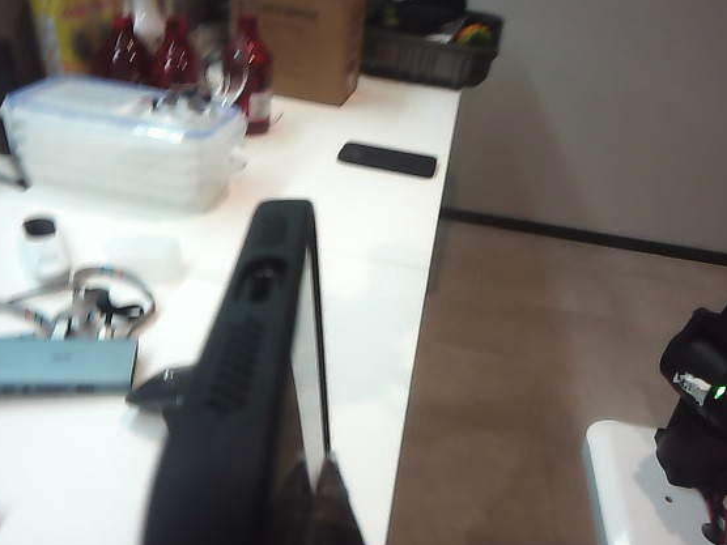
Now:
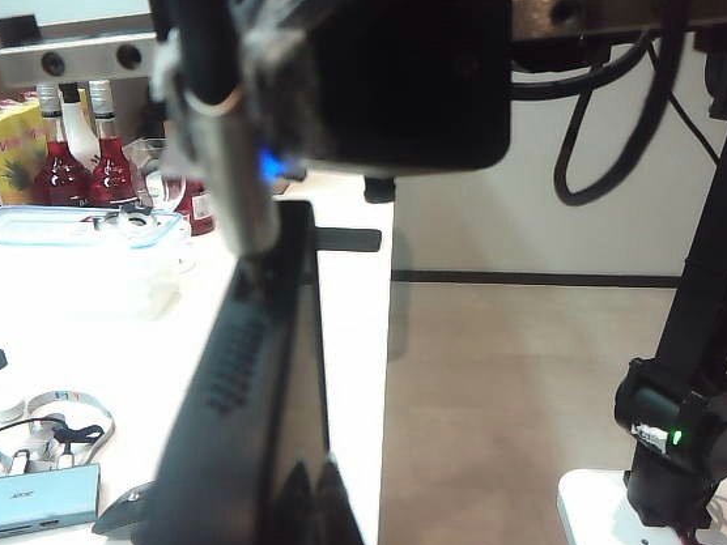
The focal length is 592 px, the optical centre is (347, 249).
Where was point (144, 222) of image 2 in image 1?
[201, 111]
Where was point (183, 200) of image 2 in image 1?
[242, 95]
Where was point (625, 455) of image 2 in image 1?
[641, 422]
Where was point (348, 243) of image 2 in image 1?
[402, 165]
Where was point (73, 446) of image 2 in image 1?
[114, 320]
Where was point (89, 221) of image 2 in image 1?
[148, 101]
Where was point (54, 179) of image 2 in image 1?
[116, 55]
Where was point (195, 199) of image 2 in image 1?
[253, 97]
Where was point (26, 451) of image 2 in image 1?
[68, 318]
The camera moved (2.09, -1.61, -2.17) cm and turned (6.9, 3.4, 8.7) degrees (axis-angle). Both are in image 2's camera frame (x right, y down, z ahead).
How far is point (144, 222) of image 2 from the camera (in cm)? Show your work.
Match in image 1: (201, 111)
Lens distortion: small
Corrected for the turn = (201, 111) rotated by (-6.9, -3.4, -8.7) degrees = (152, 209)
Disparity in y = 209 - 222 = -13 px
Pixels from centre = 209 - 249 = -40 px
Depth = (focal length · move down - pixels from centre · move ahead) / disparity = (592 · (-1.61) - (-40) · (-2.17)) / (-13) = (-953.12 - 86.8) / (-13) = -1039.92 / (-13) = 80.0 cm
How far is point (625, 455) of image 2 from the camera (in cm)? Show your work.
Match in image 1: (641, 422)
Lens distortion: small
Corrected for the turn = (641, 422) rotated by (-6.9, -3.4, -8.7) degrees = (637, 451)
Disparity in x = 637 - 625 = 12 px
Pixels from centre = 637 - 347 = 290 px
Depth = (focal length · move right - pixels from centre · move ahead) / disparity = (592 · 2.09 - 290 · (-2.17)) / 12 = (1237.28 - (-629.3)) / 12 = 1866.58 / 12 = 155.5 cm
